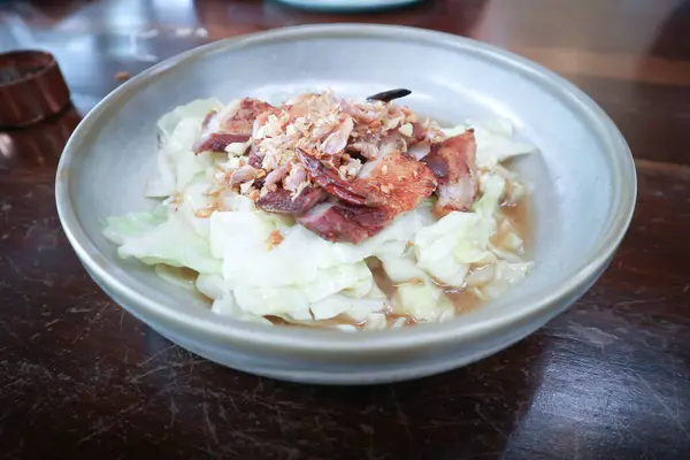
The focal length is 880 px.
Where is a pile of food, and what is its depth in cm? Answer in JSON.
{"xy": [332, 213], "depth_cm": 32.3}
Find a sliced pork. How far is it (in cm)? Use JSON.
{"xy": [454, 173], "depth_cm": 35.0}
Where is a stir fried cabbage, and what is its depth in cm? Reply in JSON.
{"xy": [326, 265], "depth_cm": 32.3}
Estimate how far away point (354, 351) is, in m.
0.262
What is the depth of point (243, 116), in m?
0.370
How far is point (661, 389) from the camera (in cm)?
31.9
